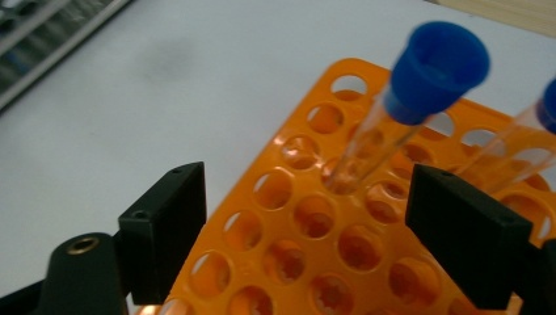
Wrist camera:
the blue cap near x=437, y=63 real width ... 1.5 cm
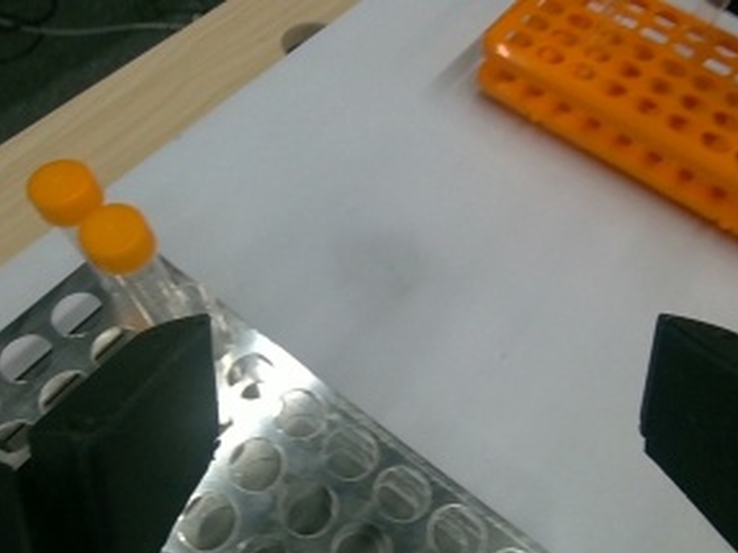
the ribbed orange cap near x=65, y=191 real width ... 2.0 cm
